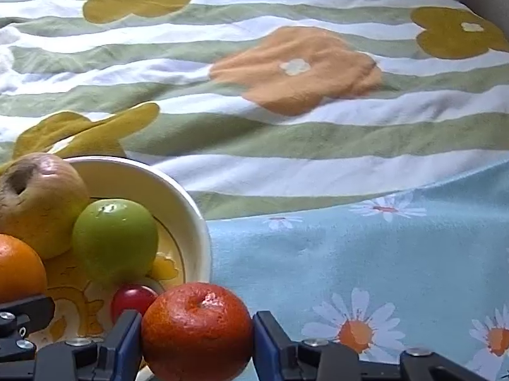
1. If the green apple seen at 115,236 were slid sideways to the nearer side edge of the photo, which edge would it reach, right or left?
left
2. Which way, left or right, should the robot turn its wrist to bring the small red tomato seen at 132,296 to the middle of the picture?
left
3. In a horizontally flipped print of this photo, which half, left or right, should you tell a friend to check for the part of the oval cream ceramic bowl seen at 83,304?
right
4. Starting a slow downward pan at the top of the picture, which would a viewer see before the other: the small red tomato seen at 132,296 or the green apple?
the green apple
